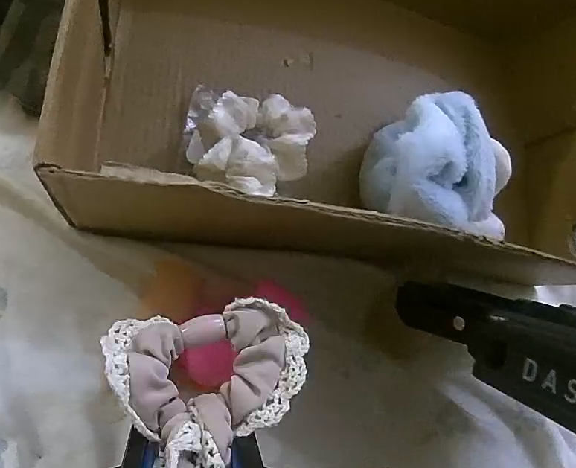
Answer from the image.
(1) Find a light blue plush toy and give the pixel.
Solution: x=437, y=169
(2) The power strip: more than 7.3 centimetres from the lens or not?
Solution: This photo doesn't show any power strip.
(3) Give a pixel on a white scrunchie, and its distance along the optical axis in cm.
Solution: x=251, y=142, 18.0 centimetres
